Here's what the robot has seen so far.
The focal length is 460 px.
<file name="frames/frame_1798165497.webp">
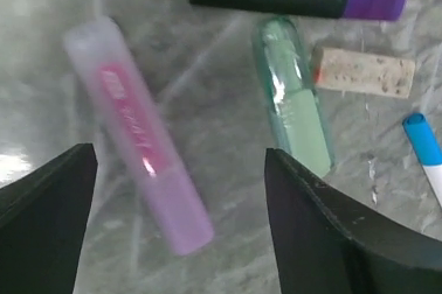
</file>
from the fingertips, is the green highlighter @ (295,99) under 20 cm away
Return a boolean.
true
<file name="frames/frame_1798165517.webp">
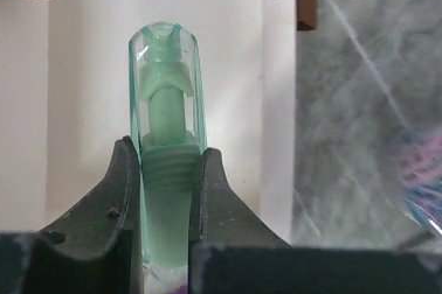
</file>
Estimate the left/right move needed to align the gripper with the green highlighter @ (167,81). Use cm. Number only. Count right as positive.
-0.3
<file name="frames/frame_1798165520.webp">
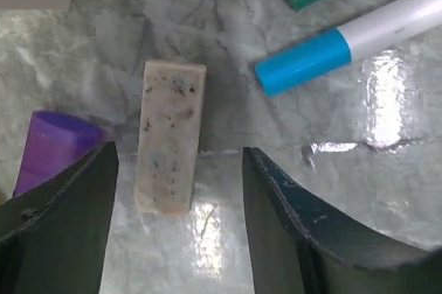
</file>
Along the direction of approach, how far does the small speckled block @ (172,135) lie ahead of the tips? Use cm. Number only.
1.0
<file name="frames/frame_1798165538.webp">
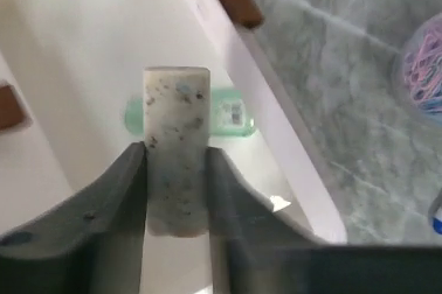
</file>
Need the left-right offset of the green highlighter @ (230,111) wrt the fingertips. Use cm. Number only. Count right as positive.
2.6
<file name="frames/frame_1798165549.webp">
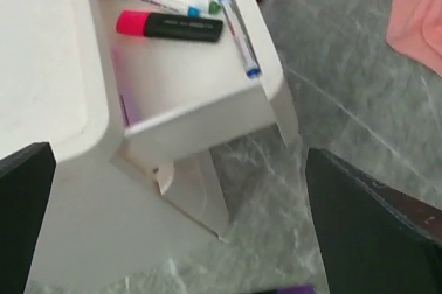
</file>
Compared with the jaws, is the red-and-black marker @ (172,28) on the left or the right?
left
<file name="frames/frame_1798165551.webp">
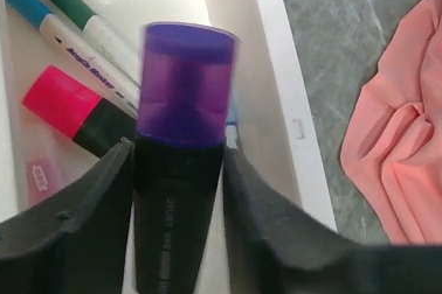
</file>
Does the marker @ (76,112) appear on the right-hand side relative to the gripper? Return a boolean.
false
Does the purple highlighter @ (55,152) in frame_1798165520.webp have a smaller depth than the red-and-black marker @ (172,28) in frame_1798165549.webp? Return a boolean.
true
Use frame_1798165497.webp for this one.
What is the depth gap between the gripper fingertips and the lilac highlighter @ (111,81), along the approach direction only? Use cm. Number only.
4.9
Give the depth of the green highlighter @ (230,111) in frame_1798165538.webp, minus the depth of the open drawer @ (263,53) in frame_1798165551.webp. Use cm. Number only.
7.8
